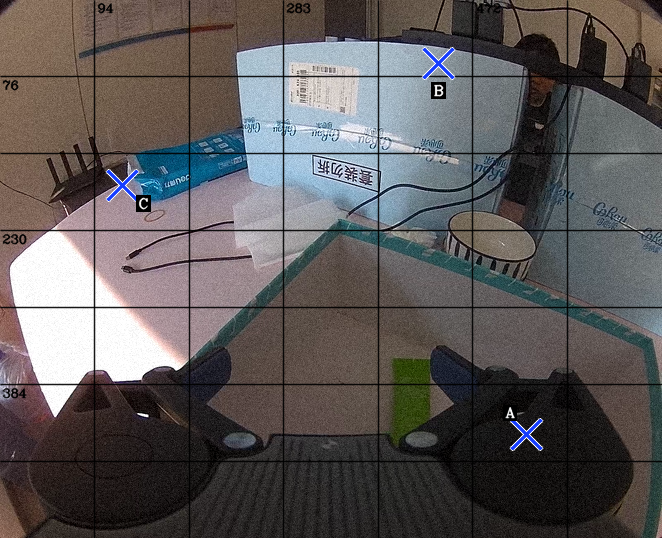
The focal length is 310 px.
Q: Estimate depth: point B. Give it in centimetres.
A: Approximately 28 cm
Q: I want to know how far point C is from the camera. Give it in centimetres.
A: Approximately 65 cm
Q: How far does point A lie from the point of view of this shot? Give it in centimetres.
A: Approximately 5 cm
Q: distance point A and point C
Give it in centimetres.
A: Approximately 88 cm
